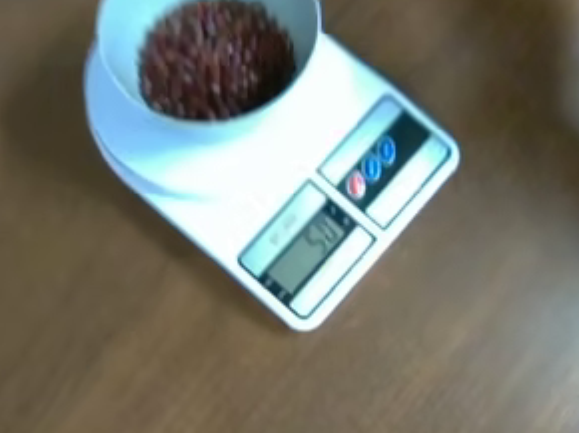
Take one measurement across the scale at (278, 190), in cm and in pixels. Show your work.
True size ≈ 15.3 cm
Edge pixels: (175, 224), (333, 42)
Apparent size = √((333 − 175)² + (224 − 42)²) = 241 px
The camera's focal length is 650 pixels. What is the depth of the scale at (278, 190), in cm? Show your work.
Depth = focal length × true size / apparent size = 650 × 15.3 / 241 = 41.3 cm
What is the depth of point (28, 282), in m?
0.41
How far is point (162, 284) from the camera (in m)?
0.41
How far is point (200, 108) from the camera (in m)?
0.37
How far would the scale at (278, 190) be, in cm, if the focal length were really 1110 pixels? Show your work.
Depth = focal length × true size / apparent size = 1110 × 15.3 / 241 = 70.5 cm
